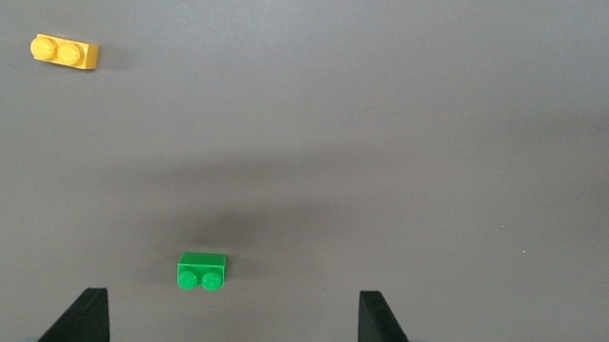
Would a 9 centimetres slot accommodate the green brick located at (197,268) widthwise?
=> yes
